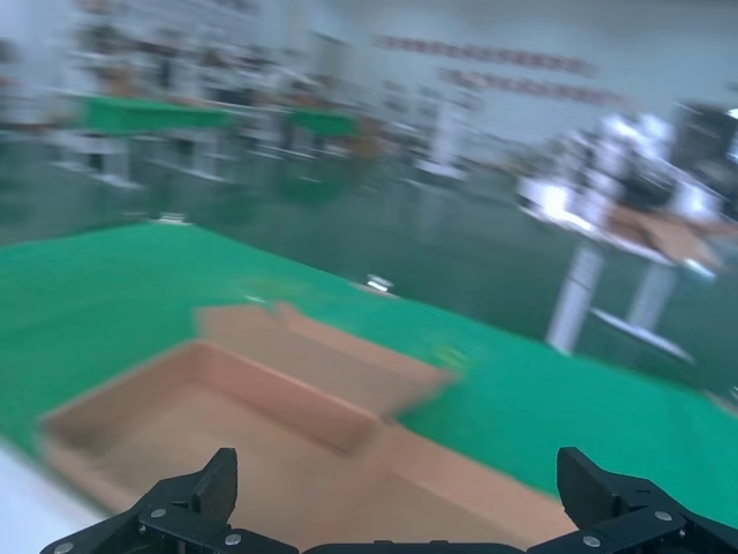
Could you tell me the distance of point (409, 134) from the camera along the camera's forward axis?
497.2cm

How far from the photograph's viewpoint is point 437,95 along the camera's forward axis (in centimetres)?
480.2

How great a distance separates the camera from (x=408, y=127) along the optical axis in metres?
4.969

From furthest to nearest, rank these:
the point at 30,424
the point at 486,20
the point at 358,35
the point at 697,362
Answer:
the point at 358,35 → the point at 486,20 → the point at 697,362 → the point at 30,424

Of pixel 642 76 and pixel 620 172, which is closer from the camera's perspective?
pixel 620 172

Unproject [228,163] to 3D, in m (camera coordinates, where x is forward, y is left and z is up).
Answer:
(4.791, 1.515, 1.236)

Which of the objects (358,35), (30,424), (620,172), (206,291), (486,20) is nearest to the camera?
(30,424)

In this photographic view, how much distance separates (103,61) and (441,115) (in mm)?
3267

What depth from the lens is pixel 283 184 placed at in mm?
4440

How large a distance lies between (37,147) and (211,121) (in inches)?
61.99

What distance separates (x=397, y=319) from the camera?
755mm

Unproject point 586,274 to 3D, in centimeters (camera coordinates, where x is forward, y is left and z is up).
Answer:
(171.7, -82.0, 2.1)

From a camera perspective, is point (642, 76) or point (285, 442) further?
point (642, 76)

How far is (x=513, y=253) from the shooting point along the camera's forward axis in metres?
3.394

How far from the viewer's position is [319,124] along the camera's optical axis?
5.276 m

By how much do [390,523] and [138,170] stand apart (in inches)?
181.73

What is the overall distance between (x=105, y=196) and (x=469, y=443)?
3.787 metres

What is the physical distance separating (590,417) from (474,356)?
0.572 ft

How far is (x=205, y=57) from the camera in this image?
4.586 m

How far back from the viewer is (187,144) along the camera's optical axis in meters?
4.439

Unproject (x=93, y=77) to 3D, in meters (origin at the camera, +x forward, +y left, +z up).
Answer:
(4.045, 2.513, 1.827)

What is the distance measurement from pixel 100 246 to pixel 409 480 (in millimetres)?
752

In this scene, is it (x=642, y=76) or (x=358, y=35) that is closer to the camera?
(x=642, y=76)
